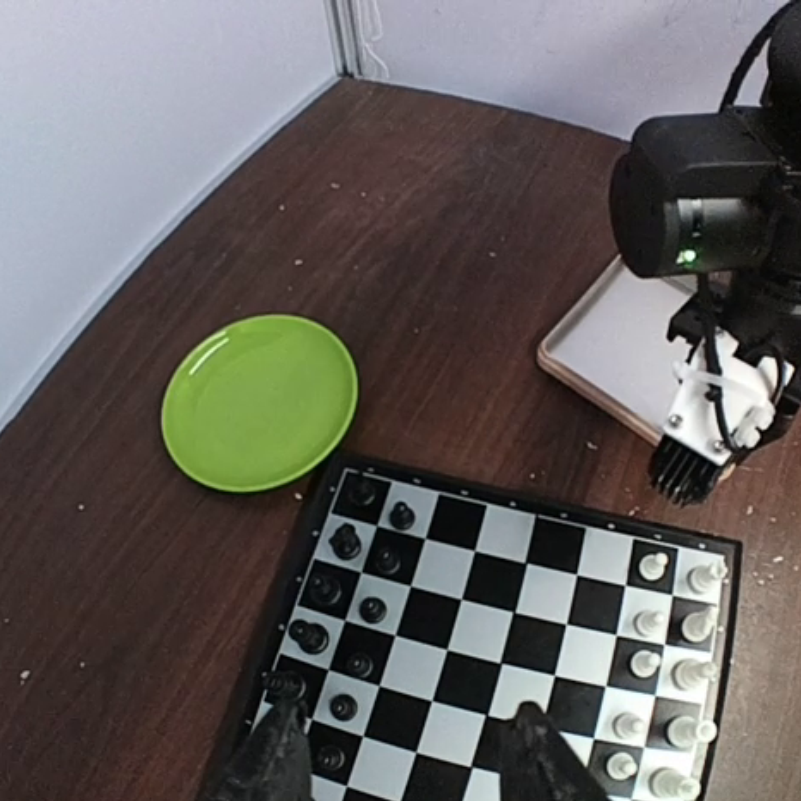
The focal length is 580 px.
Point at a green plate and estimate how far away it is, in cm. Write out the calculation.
Pixel: (258, 404)
Endpoints: (189, 474), (331, 331)
Span in pixels = √((331 - 189)² + (474 - 331)²) = 202 px
Physical span ≈ 15.0 cm
Depth = focal length × physical span / span in pixels = 580 × 15.0 / 202 = 43.1 cm
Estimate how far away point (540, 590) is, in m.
0.331
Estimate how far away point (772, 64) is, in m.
0.182
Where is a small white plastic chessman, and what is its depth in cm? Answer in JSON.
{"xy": [686, 731], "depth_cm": 27.4}
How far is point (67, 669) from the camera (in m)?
0.341
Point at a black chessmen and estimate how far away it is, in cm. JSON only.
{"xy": [308, 635], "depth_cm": 31.6}
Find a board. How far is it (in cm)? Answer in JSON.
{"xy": [514, 593], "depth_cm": 33.2}
